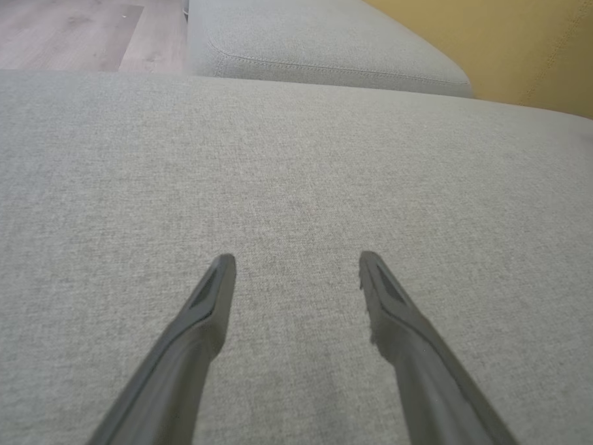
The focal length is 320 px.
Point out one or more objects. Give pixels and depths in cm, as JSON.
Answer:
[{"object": "yellow backrest", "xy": [530, 32], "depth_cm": 59.4}]

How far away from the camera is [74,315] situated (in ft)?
0.397

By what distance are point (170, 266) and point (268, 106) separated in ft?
0.595

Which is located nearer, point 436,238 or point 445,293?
point 445,293

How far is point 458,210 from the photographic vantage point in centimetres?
20.7

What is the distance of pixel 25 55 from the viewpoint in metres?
1.153

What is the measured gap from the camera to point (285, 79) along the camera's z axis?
0.536 m

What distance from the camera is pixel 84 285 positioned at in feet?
0.426

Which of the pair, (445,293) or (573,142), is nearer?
(445,293)

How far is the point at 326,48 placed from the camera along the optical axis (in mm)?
568

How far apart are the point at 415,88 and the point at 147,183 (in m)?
0.577

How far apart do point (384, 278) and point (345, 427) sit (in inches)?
2.48

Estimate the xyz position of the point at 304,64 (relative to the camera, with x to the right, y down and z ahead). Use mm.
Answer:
(14, -264, 540)

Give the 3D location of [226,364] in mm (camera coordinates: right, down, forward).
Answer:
(-26, 54, 119)

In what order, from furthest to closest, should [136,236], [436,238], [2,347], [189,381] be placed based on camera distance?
1. [436,238]
2. [136,236]
3. [2,347]
4. [189,381]

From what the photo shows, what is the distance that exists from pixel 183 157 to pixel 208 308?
0.145m

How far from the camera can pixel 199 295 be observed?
86 mm

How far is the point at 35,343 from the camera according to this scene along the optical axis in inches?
4.39
